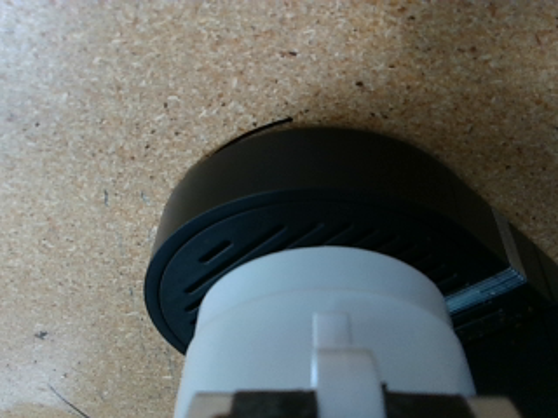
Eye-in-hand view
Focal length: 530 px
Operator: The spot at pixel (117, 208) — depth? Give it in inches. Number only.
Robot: 7.6
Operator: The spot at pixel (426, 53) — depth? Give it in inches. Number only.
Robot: 5.8
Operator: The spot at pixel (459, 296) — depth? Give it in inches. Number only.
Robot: 6.8
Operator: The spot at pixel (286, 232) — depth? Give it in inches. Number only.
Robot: 6.0
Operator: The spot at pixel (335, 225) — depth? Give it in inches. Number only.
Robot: 5.9
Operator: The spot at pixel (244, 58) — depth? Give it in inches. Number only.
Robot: 5.9
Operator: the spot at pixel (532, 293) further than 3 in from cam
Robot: yes
